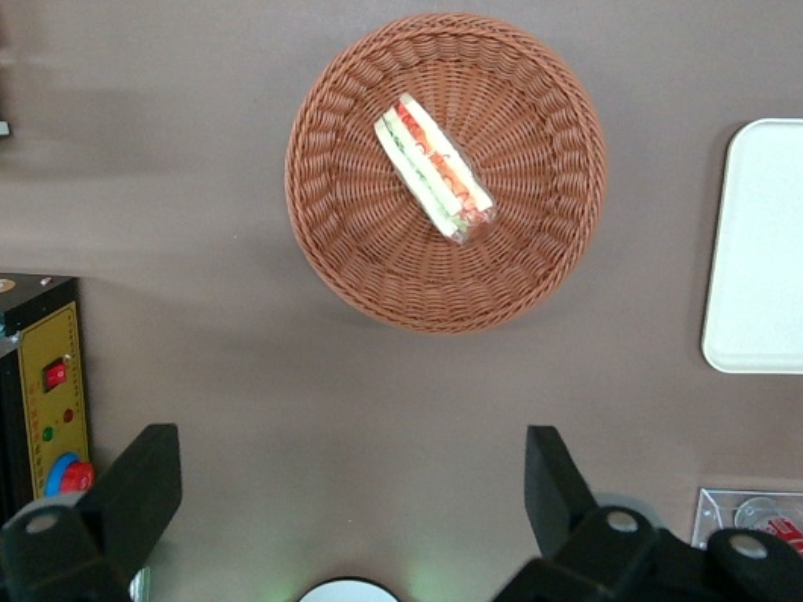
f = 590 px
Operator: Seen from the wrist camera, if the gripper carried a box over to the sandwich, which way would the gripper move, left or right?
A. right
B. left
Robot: A. right
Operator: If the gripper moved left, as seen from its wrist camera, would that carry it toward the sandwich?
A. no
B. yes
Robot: A. no
